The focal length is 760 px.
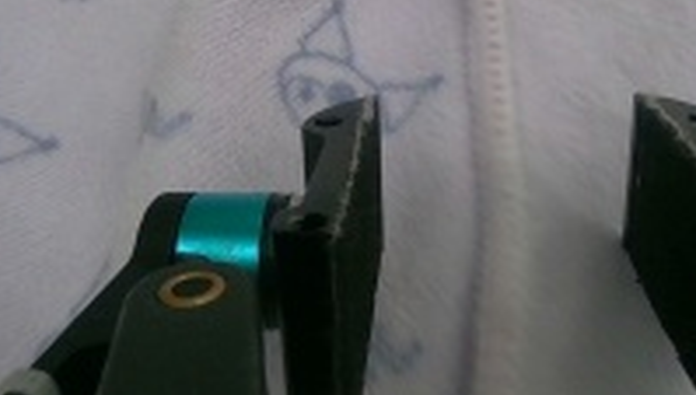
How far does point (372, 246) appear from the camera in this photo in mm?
88

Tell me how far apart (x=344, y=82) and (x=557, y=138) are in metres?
0.032

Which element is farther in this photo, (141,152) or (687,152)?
(141,152)

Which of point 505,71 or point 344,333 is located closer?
point 344,333

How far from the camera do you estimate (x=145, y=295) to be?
0.231 ft

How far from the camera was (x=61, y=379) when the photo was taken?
0.234 feet

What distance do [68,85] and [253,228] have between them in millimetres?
61

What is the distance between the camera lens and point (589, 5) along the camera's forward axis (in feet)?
0.361

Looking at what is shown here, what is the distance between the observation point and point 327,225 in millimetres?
73

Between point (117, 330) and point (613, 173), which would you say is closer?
point (117, 330)

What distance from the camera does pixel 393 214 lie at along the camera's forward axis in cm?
9.9

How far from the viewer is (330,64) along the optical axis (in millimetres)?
112

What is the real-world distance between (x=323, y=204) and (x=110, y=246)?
43 mm

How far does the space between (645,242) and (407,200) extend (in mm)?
30

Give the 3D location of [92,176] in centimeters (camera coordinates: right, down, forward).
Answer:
(-3.6, -0.3, 11.4)

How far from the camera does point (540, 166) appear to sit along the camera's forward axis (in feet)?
0.322

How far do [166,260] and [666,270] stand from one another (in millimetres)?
54

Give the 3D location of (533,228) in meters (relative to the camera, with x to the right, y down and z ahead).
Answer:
(0.024, 0.004, 0.095)

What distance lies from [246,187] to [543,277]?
42 millimetres

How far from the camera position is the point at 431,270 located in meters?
0.096

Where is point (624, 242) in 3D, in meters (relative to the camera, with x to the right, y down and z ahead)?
(0.035, 0.006, 0.094)
